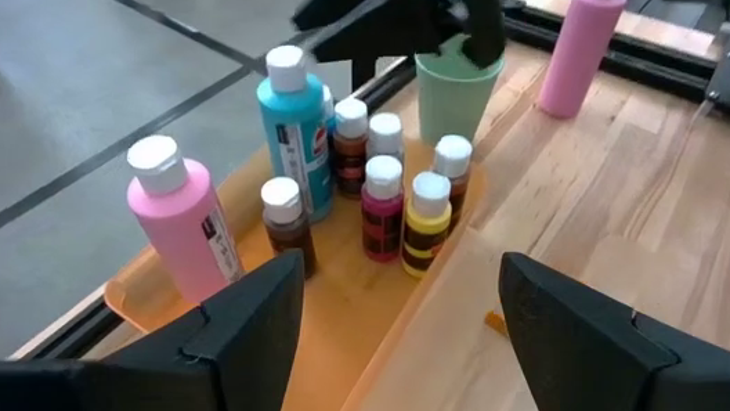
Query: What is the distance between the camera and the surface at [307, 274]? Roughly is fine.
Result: 38 centimeters
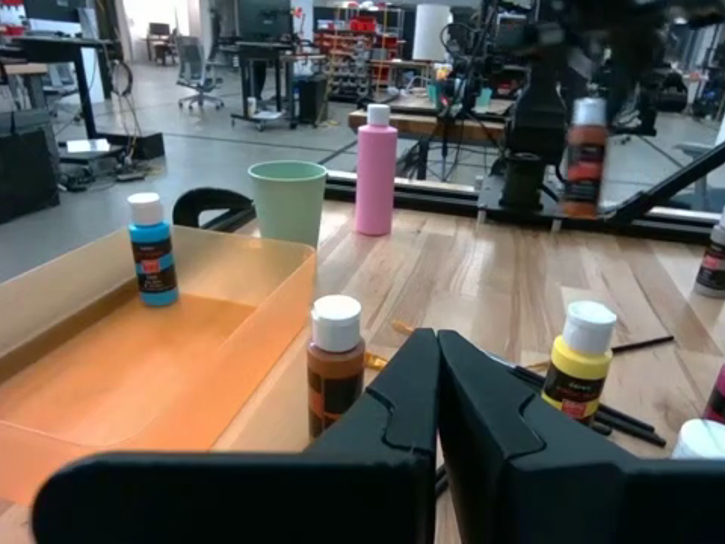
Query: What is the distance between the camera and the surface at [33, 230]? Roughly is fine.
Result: 284 centimeters
